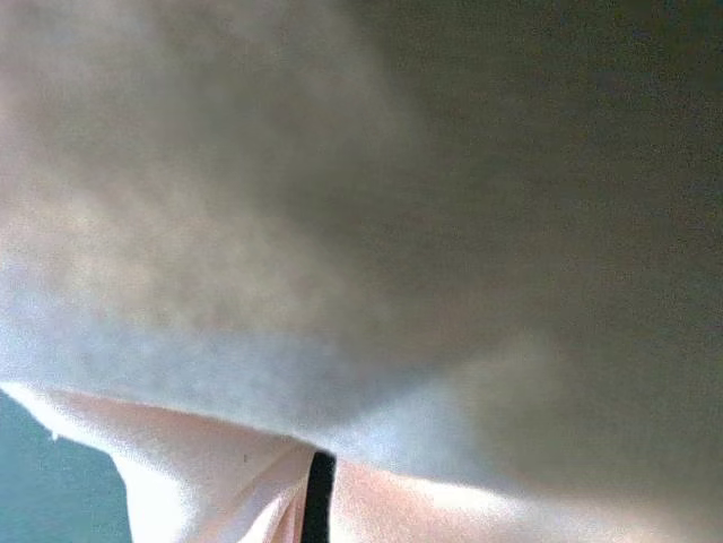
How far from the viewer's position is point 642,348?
4.8cm

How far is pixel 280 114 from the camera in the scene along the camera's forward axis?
0.045 metres

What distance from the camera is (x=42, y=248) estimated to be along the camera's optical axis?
0.058 m

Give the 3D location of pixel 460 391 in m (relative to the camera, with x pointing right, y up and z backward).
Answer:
(0.010, -0.012, -0.046)

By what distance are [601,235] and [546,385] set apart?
17 mm

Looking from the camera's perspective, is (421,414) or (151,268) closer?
(421,414)

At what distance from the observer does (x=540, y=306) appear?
4.8 cm

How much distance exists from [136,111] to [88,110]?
0.014 metres

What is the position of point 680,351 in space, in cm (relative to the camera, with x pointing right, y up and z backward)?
(3.2, -0.8, -4.7)

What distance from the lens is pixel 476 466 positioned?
0.054m

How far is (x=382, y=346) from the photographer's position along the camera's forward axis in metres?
0.038

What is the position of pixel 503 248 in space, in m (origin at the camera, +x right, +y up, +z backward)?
(0.014, 0.002, -0.048)

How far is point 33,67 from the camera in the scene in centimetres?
6.7

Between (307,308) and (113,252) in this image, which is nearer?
(307,308)

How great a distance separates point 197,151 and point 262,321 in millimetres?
21

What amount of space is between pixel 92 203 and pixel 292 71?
0.105 ft

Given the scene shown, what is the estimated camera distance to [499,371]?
5.0 cm

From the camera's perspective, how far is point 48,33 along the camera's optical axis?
66 mm

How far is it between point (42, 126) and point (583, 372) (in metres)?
0.082
